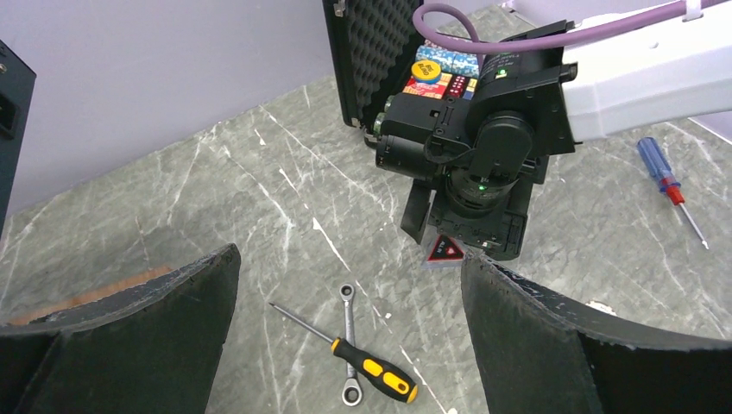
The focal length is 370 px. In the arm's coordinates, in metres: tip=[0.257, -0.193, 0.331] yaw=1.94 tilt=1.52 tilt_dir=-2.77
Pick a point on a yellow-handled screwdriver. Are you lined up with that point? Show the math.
Yellow-handled screwdriver: at (382, 373)
Where the gripper would land if it went straight down: (371, 395)
Offset right in the picture ≈ 0.013 m
Offset up in the picture ≈ 0.016 m
Picture right, in the arm's axes = (cos(yaw), sin(yaw)) = (cos(1.94), sin(1.94)) = (-0.361, 0.933)
Picture up, in the arm's axes = (-sin(yaw), cos(yaw)) = (-0.933, -0.361)
Move = offset right × picture right + offset up × picture up = 0.013 × (-0.361, 0.933) + 0.016 × (-0.933, -0.361) = (-0.020, 0.006) m
New position = tip + move = (0.257, -0.193) + (-0.020, 0.006) = (0.237, -0.187) m
Length of the move = √((-0.020)² + 0.006²) = 0.021 m
Lined up (within 0.02 m)? 0.021 ≥ 0.02, so no
